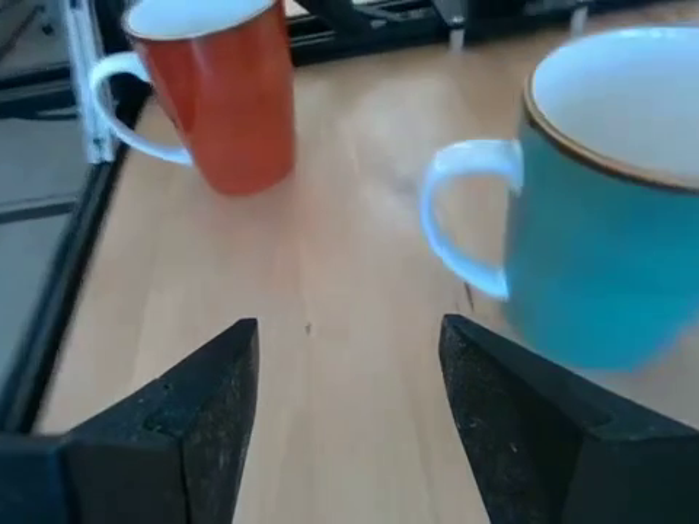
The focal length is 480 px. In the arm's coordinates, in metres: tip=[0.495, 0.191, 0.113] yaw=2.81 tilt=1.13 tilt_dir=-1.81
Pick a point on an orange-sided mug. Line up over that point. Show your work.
Orange-sided mug: pixel (210, 57)
Going straight down, the gripper lands at: (389, 504)
Error right in the image ≈ -0.064 m
Error up in the image ≈ 0.199 m
Image right, in the arm's axes = (cos(yaw), sin(yaw)) = (cos(2.81), sin(2.81)) = (-0.946, 0.326)
Image up, in the arm's axes = (-sin(yaw), cos(yaw)) = (-0.326, -0.946)
Move = error right · image right + error up · image up = -0.064 · (-0.946, 0.326) + 0.199 · (-0.326, -0.946) = (-0.004, -0.209) m
New position = tip + move = (0.495, 0.191) + (-0.004, -0.209) = (0.491, -0.018) m
Distance to move = √((-0.004)² + (-0.209)²) = 0.209 m
Lined up already (within 0.02 m)? 0.209 ≥ 0.02, so no
